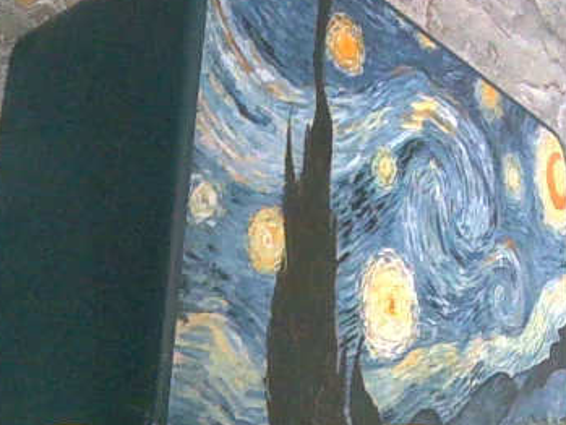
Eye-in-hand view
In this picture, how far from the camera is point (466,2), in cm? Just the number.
36.2
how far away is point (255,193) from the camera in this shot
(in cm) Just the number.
10.8
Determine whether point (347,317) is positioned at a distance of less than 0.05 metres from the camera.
No.
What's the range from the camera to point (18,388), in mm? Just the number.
118
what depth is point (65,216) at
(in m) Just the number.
0.118
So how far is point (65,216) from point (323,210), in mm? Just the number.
49
